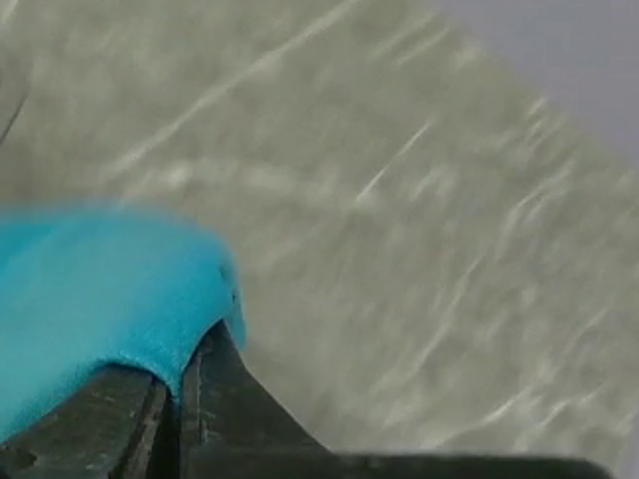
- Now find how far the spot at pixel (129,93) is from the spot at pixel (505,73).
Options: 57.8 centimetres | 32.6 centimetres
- 32.6 centimetres
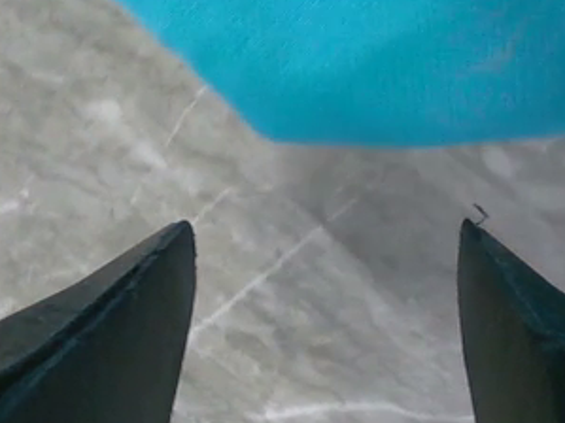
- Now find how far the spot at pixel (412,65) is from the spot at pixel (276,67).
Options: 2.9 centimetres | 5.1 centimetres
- 2.9 centimetres
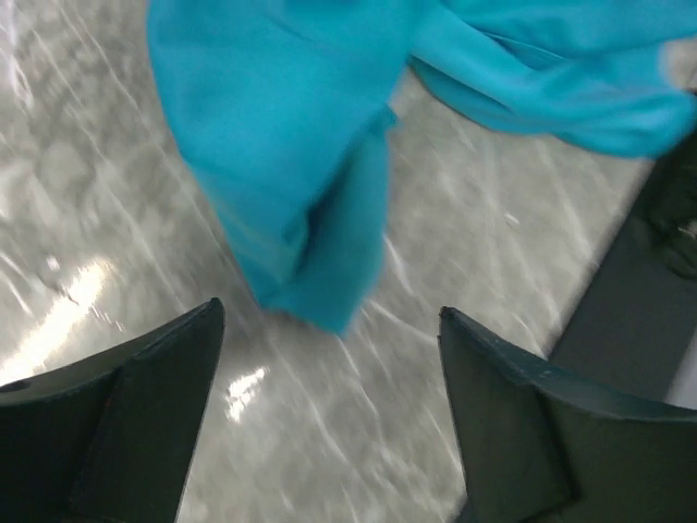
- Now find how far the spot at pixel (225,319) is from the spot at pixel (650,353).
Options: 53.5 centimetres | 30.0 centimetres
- 30.0 centimetres
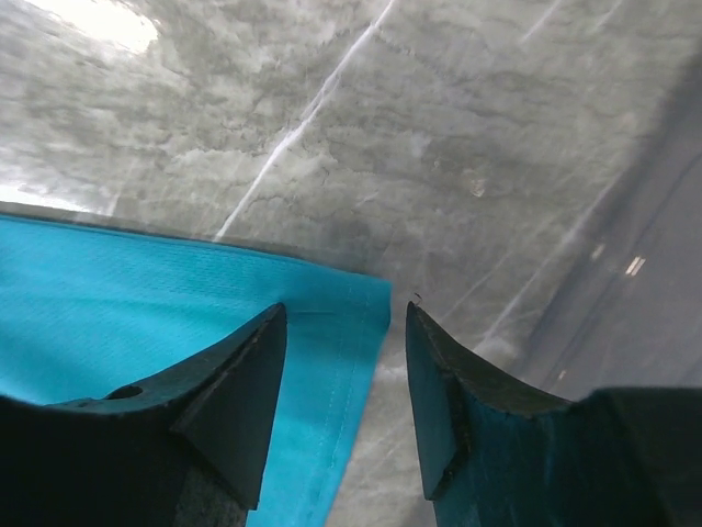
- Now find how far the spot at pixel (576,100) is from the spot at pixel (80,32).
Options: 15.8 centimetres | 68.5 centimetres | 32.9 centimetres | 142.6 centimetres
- 15.8 centimetres
